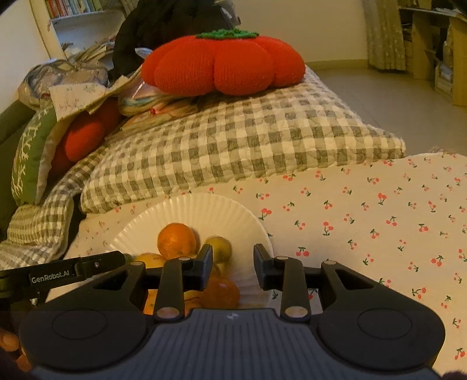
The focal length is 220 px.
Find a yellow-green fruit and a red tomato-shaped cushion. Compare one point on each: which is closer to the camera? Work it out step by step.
Yellow-green fruit: at (221, 245), depth ≈ 20.6 cm
Red tomato-shaped cushion: at (234, 62), depth ≈ 32.3 cm
Comparison: 20.6 < 32.3
Answer: yellow-green fruit
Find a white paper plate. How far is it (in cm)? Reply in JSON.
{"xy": [210, 214], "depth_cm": 24.1}
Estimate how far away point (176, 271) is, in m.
0.084
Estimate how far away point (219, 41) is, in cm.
34.9
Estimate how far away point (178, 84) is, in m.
0.349
